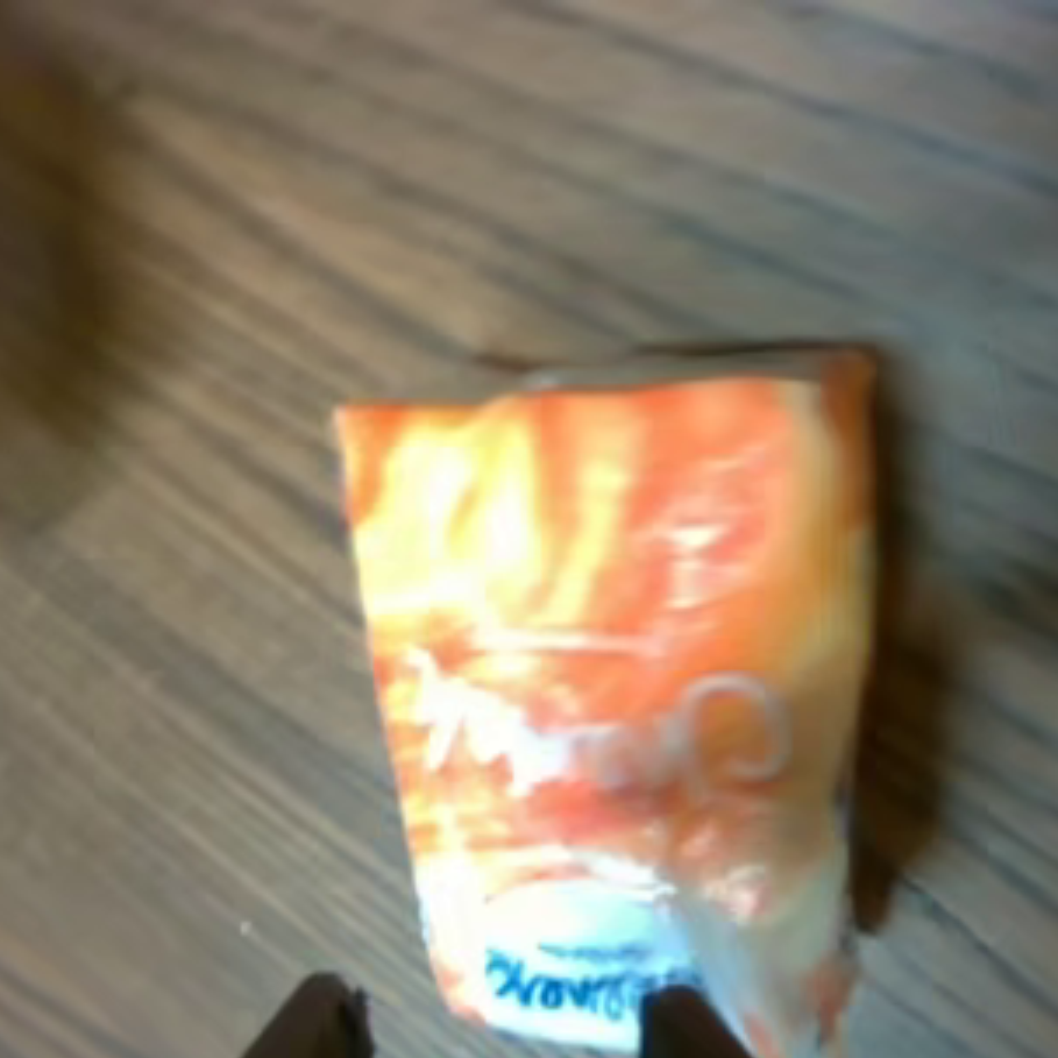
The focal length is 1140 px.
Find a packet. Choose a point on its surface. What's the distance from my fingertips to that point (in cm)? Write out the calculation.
Where the fingertips would meet: pixel (528, 1040), depth ≈ 9.5 cm
Packet: pixel (616, 522), depth ≈ 10.9 cm
Ahead = object depth − fingertip depth = 10.9 − 9.5 = 1.4 cm
Right of the fingertips ≈ 0.8 cm
Down from the fingertips ≈ -4.5 cm
Distance = √(ahead² + right² + down²) = √(1.4² + 0.8² + (-4.5)²) = 4.8 cm
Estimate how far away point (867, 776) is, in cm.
13.0
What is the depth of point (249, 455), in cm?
16.0
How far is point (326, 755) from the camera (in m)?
0.170
